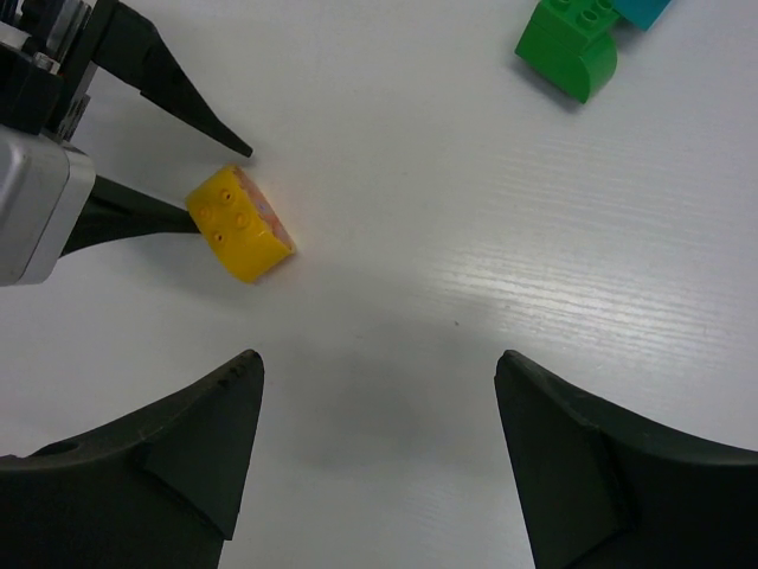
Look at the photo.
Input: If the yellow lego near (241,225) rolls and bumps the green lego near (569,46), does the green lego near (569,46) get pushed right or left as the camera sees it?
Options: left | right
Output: right
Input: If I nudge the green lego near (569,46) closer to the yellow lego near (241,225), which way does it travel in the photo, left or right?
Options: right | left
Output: left
